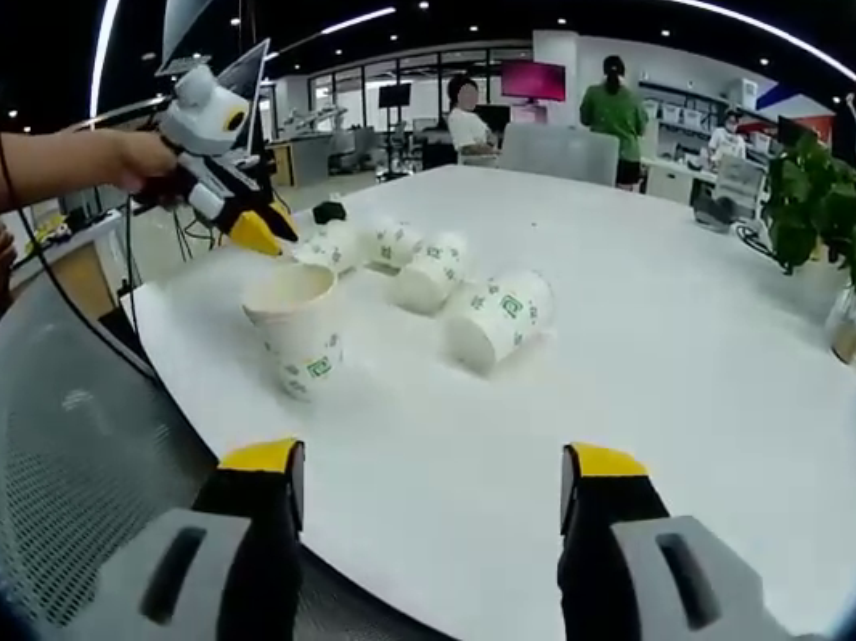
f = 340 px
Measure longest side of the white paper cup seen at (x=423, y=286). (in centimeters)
approximately 9.7 cm
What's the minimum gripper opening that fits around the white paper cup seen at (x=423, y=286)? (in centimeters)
approximately 5.4 cm
